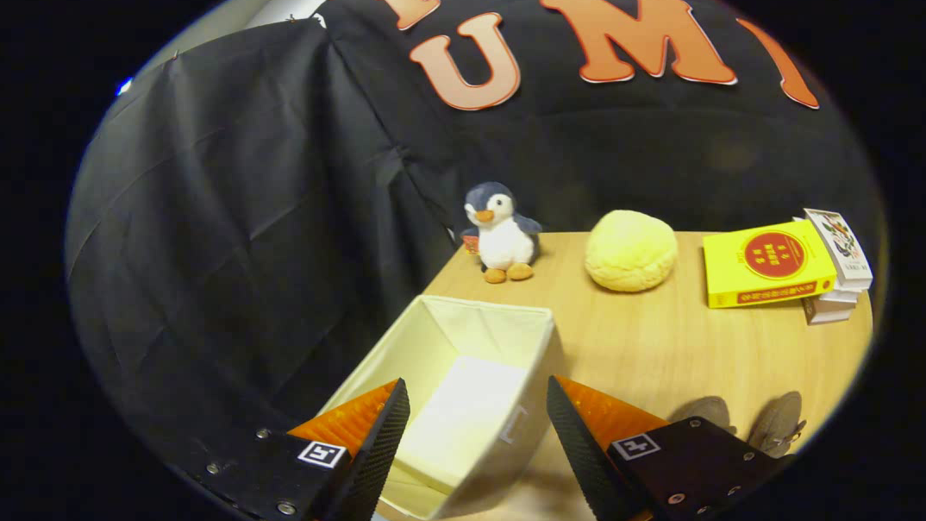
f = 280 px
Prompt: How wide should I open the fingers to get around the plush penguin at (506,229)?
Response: 12.9 centimeters

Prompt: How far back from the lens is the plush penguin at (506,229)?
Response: 57.0 centimeters

